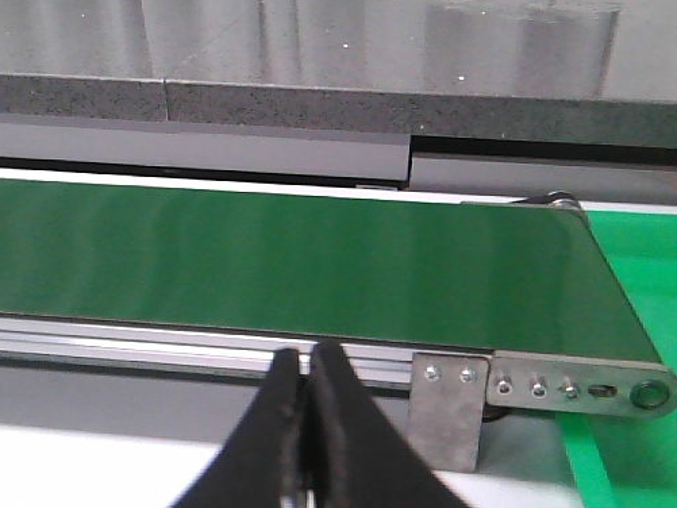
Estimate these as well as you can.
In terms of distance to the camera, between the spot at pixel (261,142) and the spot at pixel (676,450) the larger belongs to the spot at pixel (261,142).
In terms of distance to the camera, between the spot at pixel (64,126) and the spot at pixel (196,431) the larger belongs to the spot at pixel (64,126).
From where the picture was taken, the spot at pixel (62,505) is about 0.31 m away.
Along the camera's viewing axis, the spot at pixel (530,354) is 0.30 m out.
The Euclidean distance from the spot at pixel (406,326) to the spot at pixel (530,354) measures 0.06 m.
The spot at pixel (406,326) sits 0.32 m from the camera.
